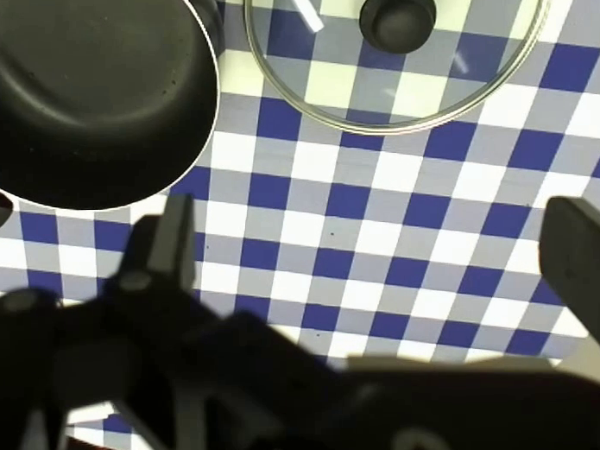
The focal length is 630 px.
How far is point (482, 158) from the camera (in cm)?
60.8
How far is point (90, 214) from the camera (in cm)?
68.0
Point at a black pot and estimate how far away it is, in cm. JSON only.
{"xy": [59, 24], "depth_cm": 56.3}
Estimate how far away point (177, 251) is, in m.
0.128
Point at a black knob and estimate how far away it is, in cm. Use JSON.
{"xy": [401, 9], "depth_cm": 47.9}
